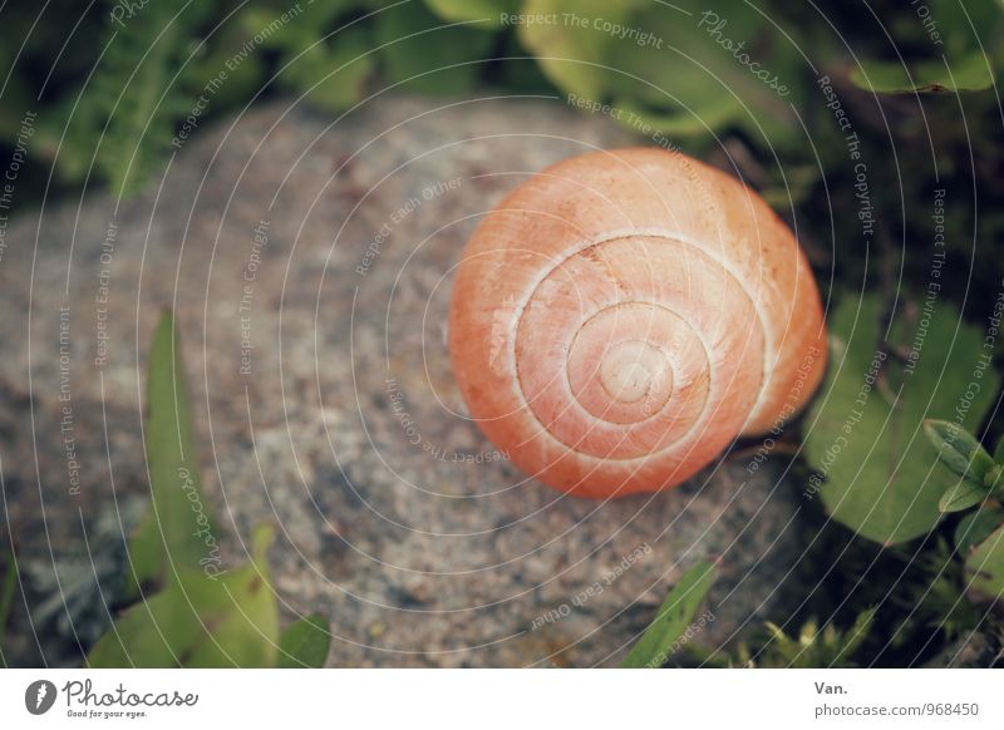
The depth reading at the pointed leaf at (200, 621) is 7.5cm.
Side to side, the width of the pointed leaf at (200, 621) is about 0.6cm.
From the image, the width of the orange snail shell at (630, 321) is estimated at 2.0cm.
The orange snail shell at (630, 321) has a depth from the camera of 6.7cm.
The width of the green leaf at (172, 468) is 0.3cm.
